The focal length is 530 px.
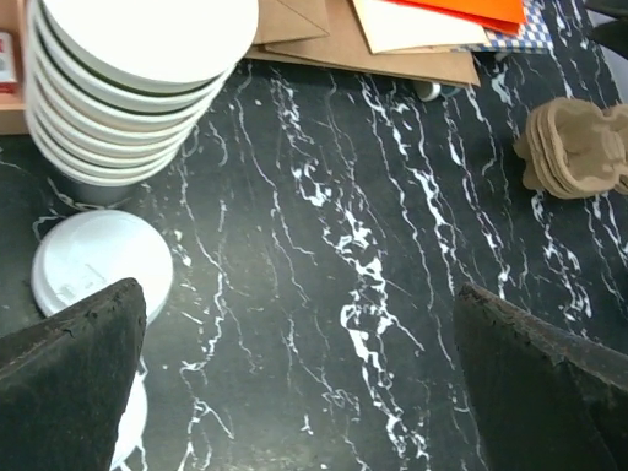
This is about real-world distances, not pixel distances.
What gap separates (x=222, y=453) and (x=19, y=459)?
339mm

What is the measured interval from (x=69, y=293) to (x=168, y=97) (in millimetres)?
177

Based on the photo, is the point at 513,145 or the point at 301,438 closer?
the point at 301,438

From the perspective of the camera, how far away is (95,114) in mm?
227

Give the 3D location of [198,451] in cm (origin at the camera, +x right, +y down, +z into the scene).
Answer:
(-8.5, 15.8, 38.9)

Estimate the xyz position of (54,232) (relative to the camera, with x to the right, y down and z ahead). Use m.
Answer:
(-0.172, -0.002, 0.348)

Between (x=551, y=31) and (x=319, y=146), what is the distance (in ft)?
1.41

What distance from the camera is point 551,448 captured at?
9.1 cm

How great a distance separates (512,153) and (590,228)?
0.463 ft

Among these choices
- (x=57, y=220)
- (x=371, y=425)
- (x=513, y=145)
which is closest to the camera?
(x=57, y=220)

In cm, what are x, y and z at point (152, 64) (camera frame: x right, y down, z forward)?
(-6.1, -6.4, 19.7)

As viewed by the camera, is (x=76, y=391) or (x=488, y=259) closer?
(x=76, y=391)

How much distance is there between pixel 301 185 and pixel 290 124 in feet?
0.20

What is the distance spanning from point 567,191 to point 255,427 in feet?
1.31

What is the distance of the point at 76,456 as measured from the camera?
0.344 feet

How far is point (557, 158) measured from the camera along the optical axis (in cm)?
54.7

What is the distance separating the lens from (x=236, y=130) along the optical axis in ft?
1.52

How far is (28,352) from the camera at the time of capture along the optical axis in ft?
0.29

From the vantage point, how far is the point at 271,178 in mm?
470

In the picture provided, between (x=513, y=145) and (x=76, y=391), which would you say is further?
(x=513, y=145)

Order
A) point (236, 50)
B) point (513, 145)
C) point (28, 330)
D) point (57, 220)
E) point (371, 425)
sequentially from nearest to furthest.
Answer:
point (28, 330), point (236, 50), point (57, 220), point (371, 425), point (513, 145)

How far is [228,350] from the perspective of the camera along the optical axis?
0.42 m

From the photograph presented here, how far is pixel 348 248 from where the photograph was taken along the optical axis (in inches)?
19.24
